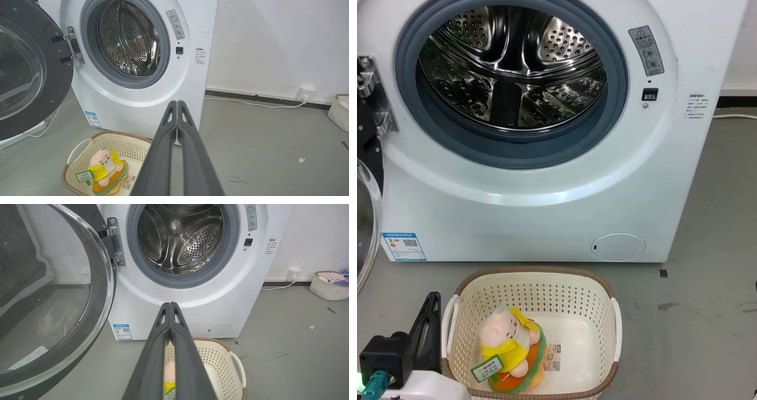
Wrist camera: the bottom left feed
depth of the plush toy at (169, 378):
398 mm
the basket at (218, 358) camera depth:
518 mm
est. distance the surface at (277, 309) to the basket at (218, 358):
661 mm
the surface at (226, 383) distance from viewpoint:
462 mm
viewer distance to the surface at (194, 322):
581 mm
